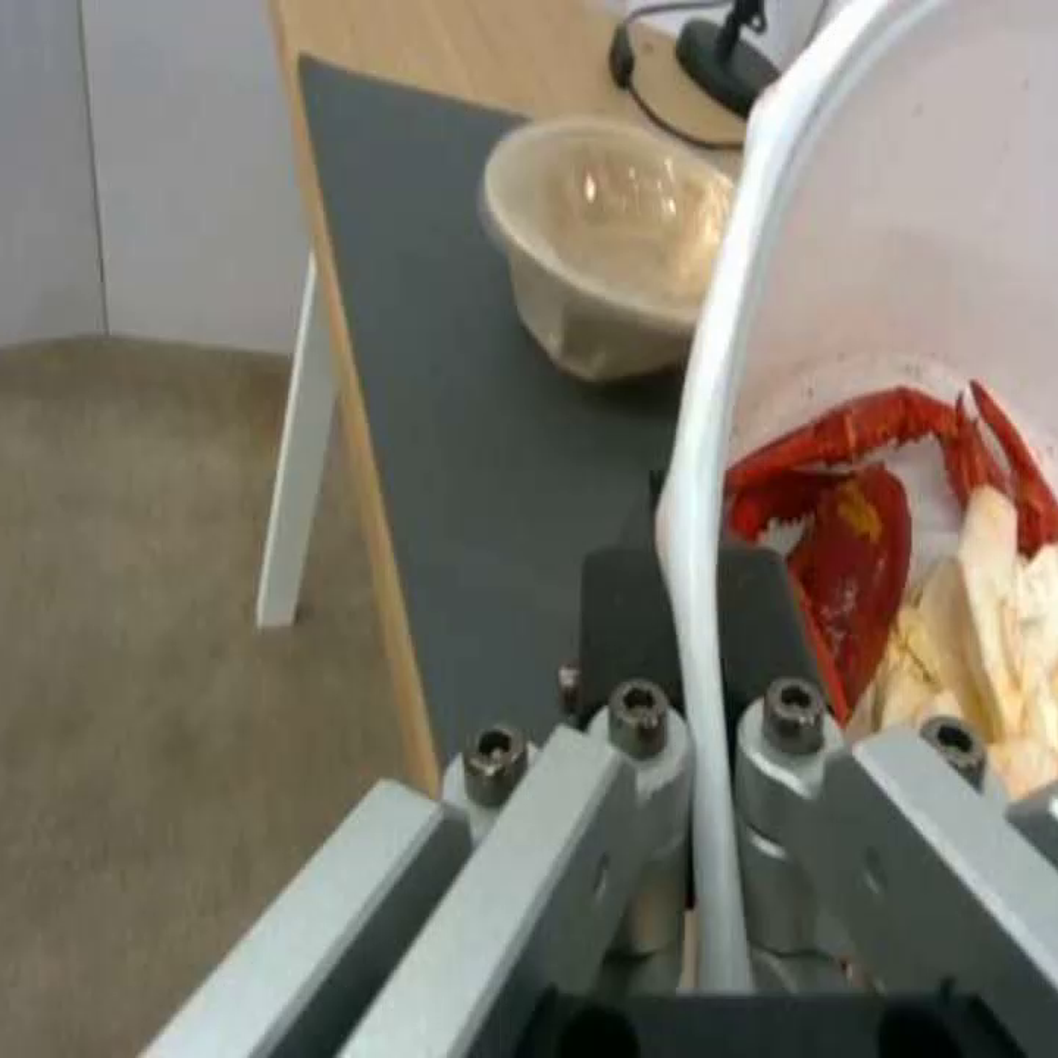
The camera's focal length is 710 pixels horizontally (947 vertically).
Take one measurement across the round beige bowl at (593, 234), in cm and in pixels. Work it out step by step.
Actual size ~ 14.8 cm
Edge pixels: (556, 363), (625, 125)
Size in the image = sqrt((625 - 556)**2 + (363 - 125)**2) = 248 px
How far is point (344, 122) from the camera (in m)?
0.497
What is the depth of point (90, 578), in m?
1.038
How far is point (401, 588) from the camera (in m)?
0.328
